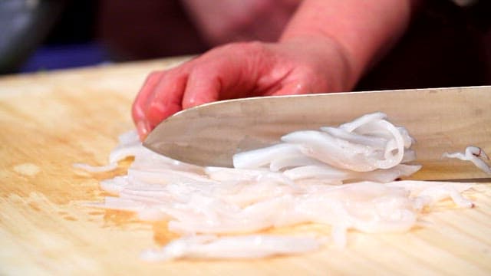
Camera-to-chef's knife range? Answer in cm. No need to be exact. 64cm
